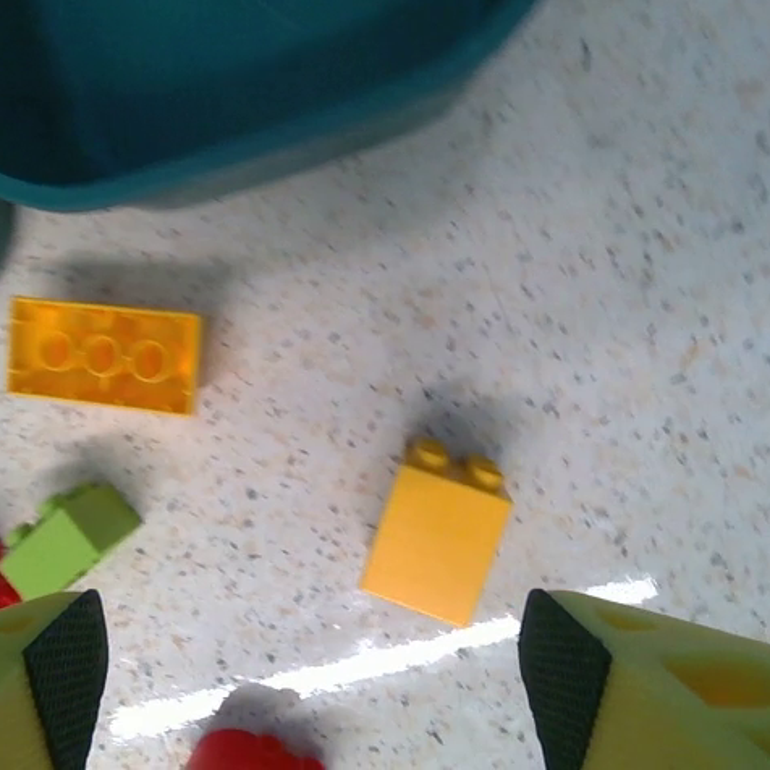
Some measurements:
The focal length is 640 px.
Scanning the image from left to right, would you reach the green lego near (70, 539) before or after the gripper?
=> before
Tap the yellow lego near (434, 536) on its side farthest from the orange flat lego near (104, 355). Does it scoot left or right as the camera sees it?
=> left
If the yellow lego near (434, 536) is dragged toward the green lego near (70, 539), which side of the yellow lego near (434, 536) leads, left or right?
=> left
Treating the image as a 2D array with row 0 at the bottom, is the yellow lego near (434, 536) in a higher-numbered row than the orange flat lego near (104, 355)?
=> no
